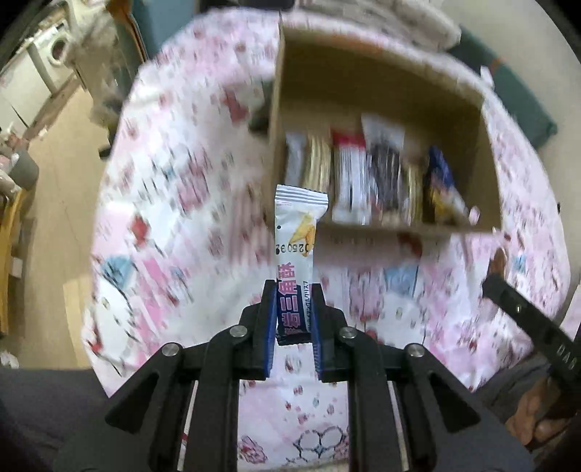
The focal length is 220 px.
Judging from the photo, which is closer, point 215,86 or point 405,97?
point 405,97

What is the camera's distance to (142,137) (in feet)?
0.874

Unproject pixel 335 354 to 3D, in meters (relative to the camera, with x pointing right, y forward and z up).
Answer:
(0.016, 0.071, -0.044)

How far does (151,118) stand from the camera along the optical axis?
27.7 cm

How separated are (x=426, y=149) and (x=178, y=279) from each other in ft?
1.263

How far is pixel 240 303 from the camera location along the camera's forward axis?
0.692ft

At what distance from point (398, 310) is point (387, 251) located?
0.245 ft

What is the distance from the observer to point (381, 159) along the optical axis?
0.262 meters

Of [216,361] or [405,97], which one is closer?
[216,361]

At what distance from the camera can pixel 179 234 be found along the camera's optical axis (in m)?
0.220

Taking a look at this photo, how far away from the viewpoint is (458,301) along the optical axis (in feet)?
0.806

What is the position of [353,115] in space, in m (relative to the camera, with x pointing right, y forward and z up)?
(0.086, 0.275, 0.164)

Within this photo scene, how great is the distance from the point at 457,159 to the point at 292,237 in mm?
323

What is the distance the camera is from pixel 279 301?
0.111 meters

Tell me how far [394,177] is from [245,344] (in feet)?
0.876

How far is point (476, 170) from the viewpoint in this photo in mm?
230

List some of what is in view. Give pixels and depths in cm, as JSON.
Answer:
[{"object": "cardboard box", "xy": [381, 84], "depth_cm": 21.9}, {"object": "pink patterned bedsheet", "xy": [174, 203], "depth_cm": 23.3}]

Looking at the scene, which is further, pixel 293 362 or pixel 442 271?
pixel 442 271
